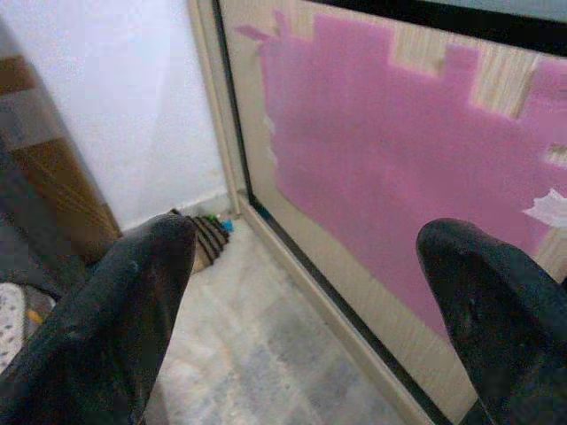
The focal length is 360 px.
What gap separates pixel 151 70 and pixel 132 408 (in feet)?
3.030

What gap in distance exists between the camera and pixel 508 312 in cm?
6.4

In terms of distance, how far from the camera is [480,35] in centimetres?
29.7

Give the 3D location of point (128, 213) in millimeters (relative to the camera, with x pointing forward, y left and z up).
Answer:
(1007, 444, 2)

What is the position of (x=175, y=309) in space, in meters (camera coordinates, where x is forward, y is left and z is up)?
(0.090, 0.028, -0.024)

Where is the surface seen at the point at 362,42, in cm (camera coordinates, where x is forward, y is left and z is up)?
(41.9, -9.0, 20.3)

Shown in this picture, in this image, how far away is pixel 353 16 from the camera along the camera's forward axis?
1.370 feet

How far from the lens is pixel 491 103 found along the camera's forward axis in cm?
30.9

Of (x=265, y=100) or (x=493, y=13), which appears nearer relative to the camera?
(x=493, y=13)

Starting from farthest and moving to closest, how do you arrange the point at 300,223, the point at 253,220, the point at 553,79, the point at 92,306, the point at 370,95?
the point at 253,220 > the point at 300,223 > the point at 370,95 > the point at 553,79 > the point at 92,306

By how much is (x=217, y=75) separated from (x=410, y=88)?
62.8 cm

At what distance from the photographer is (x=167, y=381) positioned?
827mm

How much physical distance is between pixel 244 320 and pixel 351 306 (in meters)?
0.294

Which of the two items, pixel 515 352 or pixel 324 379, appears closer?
pixel 515 352

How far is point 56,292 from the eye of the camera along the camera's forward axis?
2.032ft

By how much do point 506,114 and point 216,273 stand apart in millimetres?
862

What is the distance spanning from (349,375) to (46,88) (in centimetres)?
91.3

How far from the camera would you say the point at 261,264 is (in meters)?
1.027

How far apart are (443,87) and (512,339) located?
0.338 m

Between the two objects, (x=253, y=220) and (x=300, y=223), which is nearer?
(x=300, y=223)

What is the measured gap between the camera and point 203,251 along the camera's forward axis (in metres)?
1.012

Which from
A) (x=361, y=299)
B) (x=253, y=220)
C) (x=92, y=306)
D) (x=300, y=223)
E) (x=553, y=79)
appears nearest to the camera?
(x=92, y=306)

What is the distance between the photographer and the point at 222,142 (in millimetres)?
1006
